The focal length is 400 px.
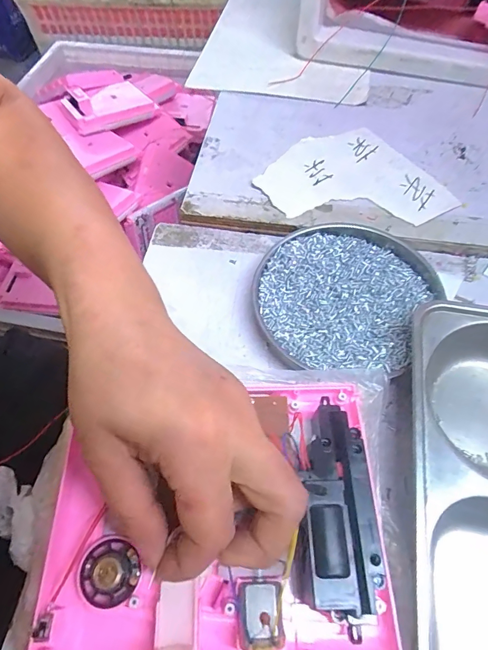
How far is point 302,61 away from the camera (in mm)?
476

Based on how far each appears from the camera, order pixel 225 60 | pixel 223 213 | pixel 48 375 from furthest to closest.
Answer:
pixel 225 60
pixel 48 375
pixel 223 213

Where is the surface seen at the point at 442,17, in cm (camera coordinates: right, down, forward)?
(23.4, -36.2, 47.1)

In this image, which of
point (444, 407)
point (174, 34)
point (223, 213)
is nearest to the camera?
point (444, 407)

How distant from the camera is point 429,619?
7.72 inches

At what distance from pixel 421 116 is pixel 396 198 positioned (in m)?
0.147

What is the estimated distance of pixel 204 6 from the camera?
3.950ft

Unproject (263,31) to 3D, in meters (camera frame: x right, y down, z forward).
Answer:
(0.027, -0.395, 0.537)

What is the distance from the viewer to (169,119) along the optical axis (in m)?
0.810

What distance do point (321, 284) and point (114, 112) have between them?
2.237ft

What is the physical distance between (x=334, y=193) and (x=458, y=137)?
156 mm

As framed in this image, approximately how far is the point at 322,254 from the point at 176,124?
0.641m

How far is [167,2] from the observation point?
122.5 cm

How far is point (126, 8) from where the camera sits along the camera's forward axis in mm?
1241

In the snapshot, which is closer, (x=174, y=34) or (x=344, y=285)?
(x=344, y=285)

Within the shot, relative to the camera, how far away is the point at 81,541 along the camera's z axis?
201 mm

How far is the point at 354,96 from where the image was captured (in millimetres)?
445

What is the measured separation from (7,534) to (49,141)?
24.8 cm

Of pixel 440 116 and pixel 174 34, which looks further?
pixel 174 34

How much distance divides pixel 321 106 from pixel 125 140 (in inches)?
17.50

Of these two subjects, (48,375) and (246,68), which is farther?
(246,68)

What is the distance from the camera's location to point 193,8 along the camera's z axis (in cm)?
121.4

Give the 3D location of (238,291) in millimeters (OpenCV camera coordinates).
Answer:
(-5, -28, 330)
